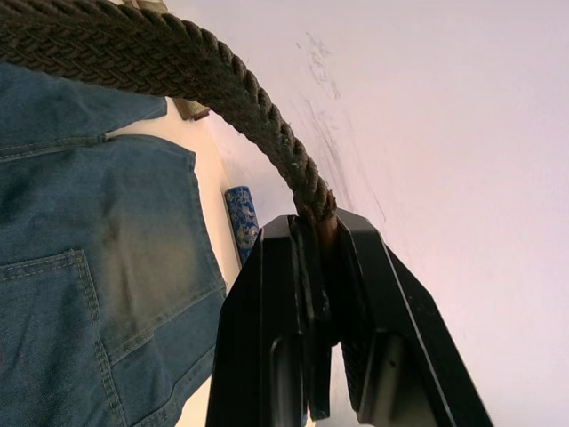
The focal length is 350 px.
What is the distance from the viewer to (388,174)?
62.0 cm

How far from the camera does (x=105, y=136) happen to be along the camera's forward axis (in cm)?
33.8

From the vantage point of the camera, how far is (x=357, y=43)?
0.578 metres

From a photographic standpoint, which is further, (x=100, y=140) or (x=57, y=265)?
(x=100, y=140)

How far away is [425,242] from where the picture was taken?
0.635 meters

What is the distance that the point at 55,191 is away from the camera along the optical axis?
0.267m

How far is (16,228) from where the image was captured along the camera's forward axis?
232mm

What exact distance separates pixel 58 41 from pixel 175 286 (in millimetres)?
334

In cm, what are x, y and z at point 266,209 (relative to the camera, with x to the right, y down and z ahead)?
(-3.6, 0.1, 66.1)

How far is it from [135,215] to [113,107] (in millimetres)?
115

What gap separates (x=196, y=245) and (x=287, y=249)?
1.345 feet

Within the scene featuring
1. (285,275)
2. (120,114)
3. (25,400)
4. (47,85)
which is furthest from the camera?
(120,114)

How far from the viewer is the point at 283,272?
65mm

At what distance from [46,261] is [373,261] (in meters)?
0.265

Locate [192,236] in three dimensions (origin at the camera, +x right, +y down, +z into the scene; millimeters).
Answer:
(-122, 36, 460)

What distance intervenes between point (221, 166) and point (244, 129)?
56.3 cm

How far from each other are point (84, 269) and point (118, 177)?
103 millimetres

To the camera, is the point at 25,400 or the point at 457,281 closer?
the point at 25,400

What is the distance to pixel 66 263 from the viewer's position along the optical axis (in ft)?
0.867

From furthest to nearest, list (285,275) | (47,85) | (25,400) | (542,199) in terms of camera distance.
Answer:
(542,199) > (47,85) > (25,400) > (285,275)

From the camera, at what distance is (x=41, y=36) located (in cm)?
8.8

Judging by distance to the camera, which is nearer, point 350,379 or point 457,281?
point 350,379

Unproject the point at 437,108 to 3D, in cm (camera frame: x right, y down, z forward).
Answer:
(25.4, -16.6, 57.9)
